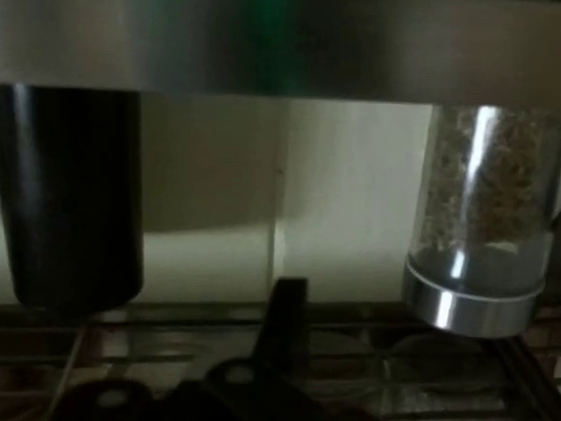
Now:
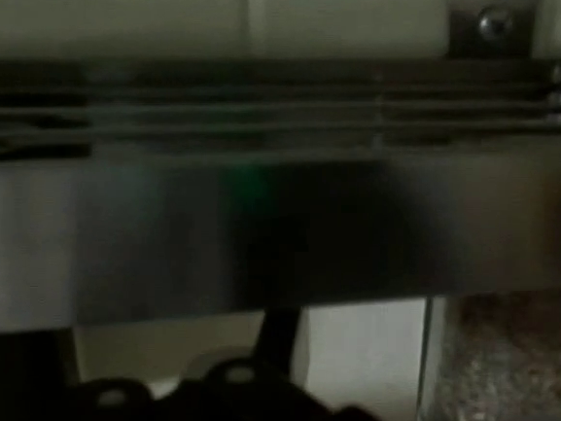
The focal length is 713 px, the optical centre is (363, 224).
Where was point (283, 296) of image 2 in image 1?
[310, 85]
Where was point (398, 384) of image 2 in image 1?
[393, 256]
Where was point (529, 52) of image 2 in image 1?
out of view
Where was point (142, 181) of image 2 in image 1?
out of view
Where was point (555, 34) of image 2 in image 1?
out of view
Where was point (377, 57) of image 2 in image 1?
out of view
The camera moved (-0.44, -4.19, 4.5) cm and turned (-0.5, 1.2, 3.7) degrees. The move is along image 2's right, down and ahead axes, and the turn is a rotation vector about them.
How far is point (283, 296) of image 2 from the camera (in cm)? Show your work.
In image 1: (310, 85)
Lens distortion: small
Without the rotation = (310, 85) rotated by (0.5, -1.2, -3.7) degrees = (286, 82)
Disparity in y = 82 - 296 = -214 px
Pixels from centre = 82 - 224 = -142 px
Depth = (focal length * move down - pixels from centre * move ahead) / disparity = (713 * (-4.19) - (-142) * 4.5) / (-214) = (-2987.47 - (-639)) / (-214) = -2348.47 / (-214) = 11.0 cm
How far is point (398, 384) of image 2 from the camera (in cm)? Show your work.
In image 1: (393, 256)
Lens distortion: small
Without the rotation = (393, 256) rotated by (0.5, -1.2, -3.7) degrees = (380, 248)
Disparity in y = 248 - 384 = -136 px
Pixels from centre = 248 - 224 = 24 px
Depth = (focal length * move down - pixels from centre * move ahead) / disparity = (713 * (-4.19) - 24 * 4.5) / (-136) = (-2987.47 - 108) / (-136) = -3095.47 / (-136) = 22.8 cm
